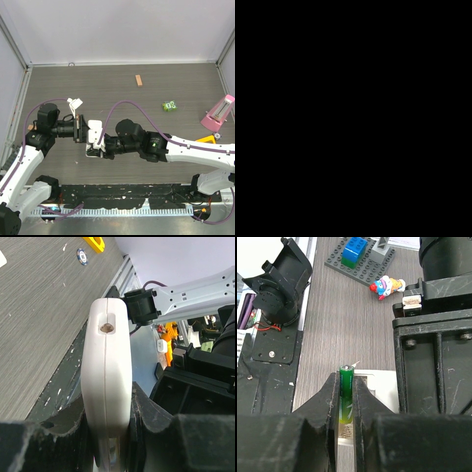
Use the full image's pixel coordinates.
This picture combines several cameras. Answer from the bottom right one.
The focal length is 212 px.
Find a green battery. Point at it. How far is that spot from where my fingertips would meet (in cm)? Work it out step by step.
Where the fingertips would meet: at (346, 379), depth: about 14.9 cm
Green battery: at (346, 376), depth: about 13.5 cm
Forward = object depth - fingertip depth = 13.5 - 14.9 = -1.4 cm
Right of the fingertips: about 0.0 cm
Down from the fingertips: about -0.3 cm
Distance = sqrt(forward^2 + right^2 + down^2) = sqrt((-1.4)^2 + 0.0^2 + (-0.3)^2) = 1.4 cm
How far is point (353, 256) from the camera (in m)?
0.437
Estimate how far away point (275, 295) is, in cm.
27.7
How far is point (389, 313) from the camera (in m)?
0.449
